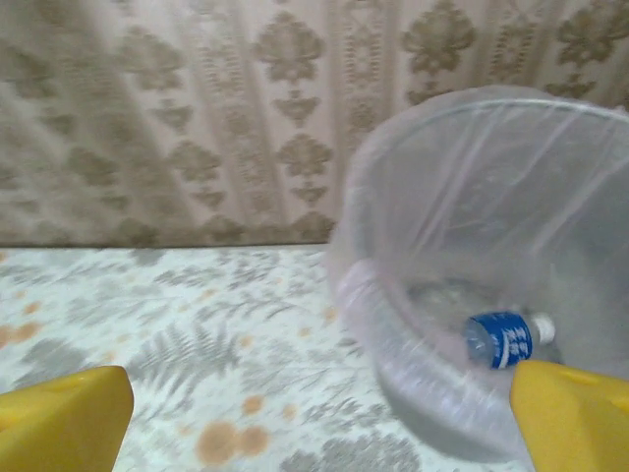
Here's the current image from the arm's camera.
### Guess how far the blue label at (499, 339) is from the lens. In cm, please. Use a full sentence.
The range from the camera to the blue label at (499, 339) is 41.1 centimeters.

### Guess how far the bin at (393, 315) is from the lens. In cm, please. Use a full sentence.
The range from the camera to the bin at (393, 315) is 21.0 centimeters.

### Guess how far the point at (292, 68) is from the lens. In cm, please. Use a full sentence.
The range from the camera to the point at (292, 68) is 38.4 centimeters.

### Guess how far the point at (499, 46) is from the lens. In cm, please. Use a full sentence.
The range from the camera to the point at (499, 46) is 36.0 centimeters.

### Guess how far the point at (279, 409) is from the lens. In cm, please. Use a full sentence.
The range from the camera to the point at (279, 409) is 45.2 centimeters.

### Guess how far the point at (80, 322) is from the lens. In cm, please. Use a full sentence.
The range from the camera to the point at (80, 322) is 54.4 centimeters.

